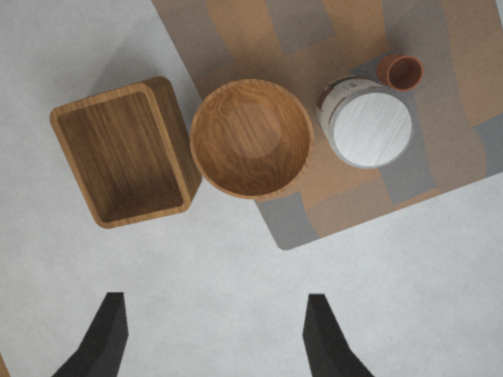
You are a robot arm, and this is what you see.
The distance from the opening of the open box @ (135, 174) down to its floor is 0.07 metres.
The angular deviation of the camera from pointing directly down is 23 degrees.
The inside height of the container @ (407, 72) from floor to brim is 0.04 metres.
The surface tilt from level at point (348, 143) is 0 degrees.
